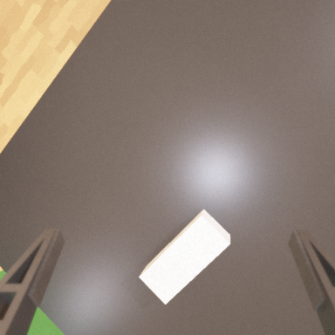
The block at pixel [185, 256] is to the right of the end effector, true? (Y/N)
Y
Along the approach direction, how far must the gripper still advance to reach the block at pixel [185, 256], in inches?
Close to 3.8 in.
